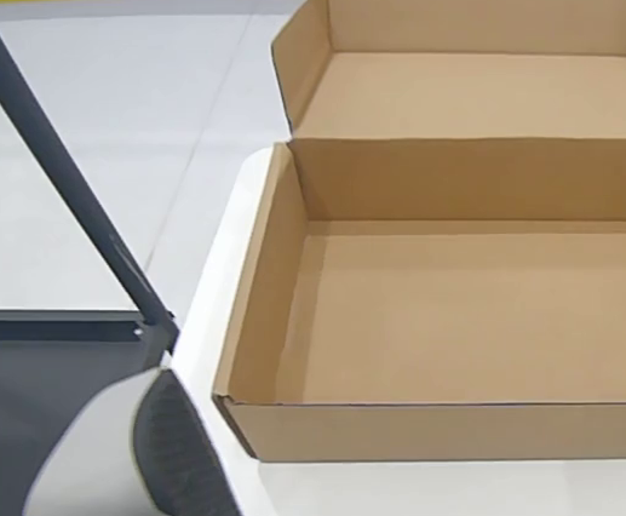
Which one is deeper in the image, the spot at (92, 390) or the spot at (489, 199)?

The spot at (92, 390)

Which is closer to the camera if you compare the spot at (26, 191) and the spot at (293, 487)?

The spot at (293, 487)

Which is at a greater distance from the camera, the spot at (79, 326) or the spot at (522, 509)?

The spot at (79, 326)

